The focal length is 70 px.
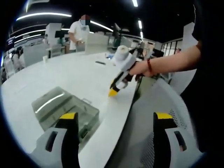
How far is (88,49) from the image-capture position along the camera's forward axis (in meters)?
1.041

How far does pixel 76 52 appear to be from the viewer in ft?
4.220

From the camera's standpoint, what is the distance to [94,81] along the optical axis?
420 millimetres

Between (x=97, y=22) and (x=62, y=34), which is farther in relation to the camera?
(x=97, y=22)

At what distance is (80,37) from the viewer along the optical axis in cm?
113.2

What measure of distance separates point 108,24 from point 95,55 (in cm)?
461.7

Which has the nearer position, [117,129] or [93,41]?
[117,129]

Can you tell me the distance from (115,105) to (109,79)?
0.206 m

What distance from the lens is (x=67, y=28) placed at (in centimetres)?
331.5

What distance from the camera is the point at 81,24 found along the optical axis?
1025mm

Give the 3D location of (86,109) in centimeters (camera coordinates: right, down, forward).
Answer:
(-9.4, 9.2, 22.2)

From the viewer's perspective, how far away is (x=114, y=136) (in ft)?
0.576

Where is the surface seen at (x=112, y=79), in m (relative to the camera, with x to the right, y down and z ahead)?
(-0.021, -0.013, 0.475)

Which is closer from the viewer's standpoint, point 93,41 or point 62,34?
point 93,41

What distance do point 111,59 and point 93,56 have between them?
0.938 feet

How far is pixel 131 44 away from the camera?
17.127ft

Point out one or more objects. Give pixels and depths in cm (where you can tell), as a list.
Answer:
- mesh chair (161,101)
- person (79,31): 106.2 cm
- table (52,77): 36.6 cm
- clear fixture (64,108)

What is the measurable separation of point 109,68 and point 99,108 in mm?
441
